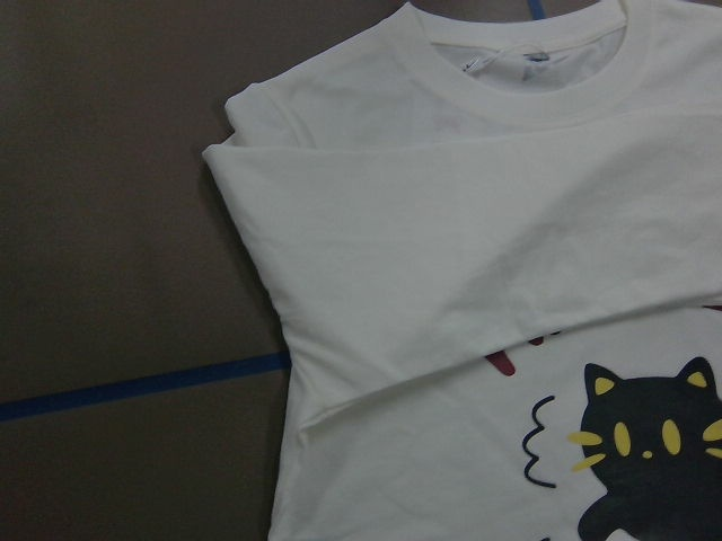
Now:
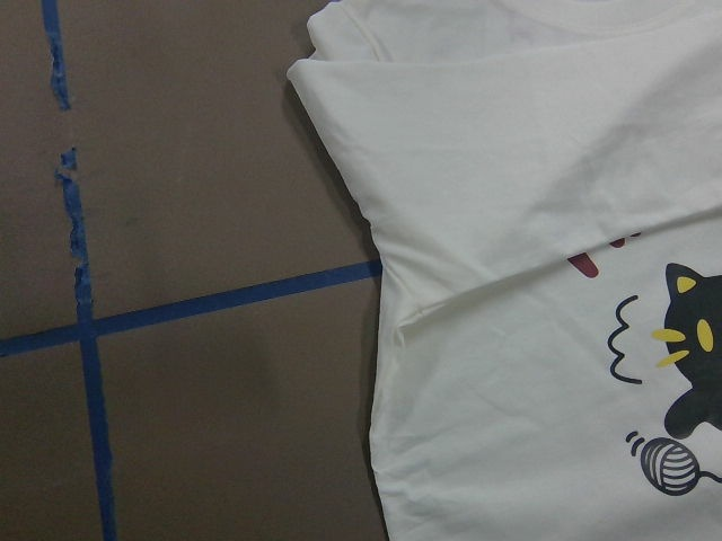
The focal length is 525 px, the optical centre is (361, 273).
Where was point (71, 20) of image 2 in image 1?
out of view
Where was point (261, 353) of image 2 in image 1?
[157, 450]
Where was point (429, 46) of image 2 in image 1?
[356, 132]
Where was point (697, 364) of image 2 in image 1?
[613, 468]
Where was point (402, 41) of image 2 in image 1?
[329, 125]
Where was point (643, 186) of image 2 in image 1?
[563, 281]
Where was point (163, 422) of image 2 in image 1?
[44, 524]
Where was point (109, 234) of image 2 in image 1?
[7, 317]
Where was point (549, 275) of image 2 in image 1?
[465, 372]
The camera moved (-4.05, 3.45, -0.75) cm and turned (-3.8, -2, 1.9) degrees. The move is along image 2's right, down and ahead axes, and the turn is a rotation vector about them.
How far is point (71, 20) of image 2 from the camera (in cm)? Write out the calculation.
Same point in image 1: out of view, so can't triangulate
Depth by eye ≈ 34.7 cm
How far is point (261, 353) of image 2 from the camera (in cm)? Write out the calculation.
Same point in image 1: (157, 450)
Lens distortion: small
Without the rotation = (157, 450) rotated by (3.8, 2, -1.9) degrees = (187, 416)
Parallax in x = 187 - 261 = -74 px
Pixels from centre = 187 - 361 = -174 px
Depth = (focal length × move right - pixels from centre × move ahead) / parallax = (525 × (-4.05) - (-174) × (-0.75)) / (-74) = (-2126.25 - 130.5) / (-74) = -2256.75 / (-74) = 30.5 cm
